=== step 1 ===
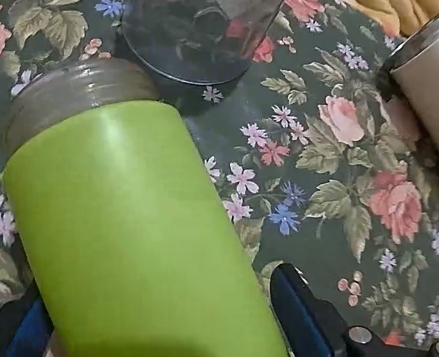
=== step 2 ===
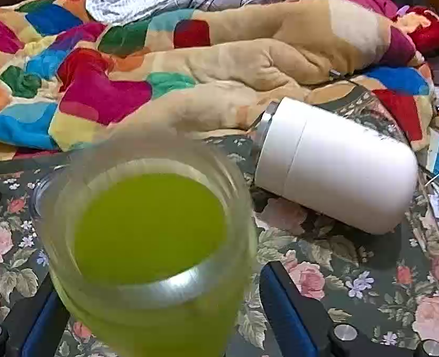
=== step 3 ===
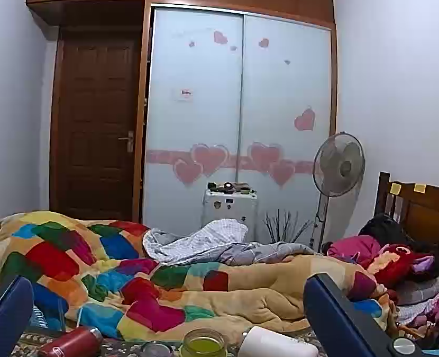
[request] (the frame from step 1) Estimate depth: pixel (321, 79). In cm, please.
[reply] 19.5 centimetres.
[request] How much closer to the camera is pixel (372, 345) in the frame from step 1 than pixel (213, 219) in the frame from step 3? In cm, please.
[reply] 211.7 centimetres.
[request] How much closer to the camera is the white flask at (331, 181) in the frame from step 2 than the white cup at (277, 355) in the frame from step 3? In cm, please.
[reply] 24.8 centimetres.
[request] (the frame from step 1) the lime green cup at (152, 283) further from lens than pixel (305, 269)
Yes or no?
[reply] No.
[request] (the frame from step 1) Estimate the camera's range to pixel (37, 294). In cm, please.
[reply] 7.9 centimetres.
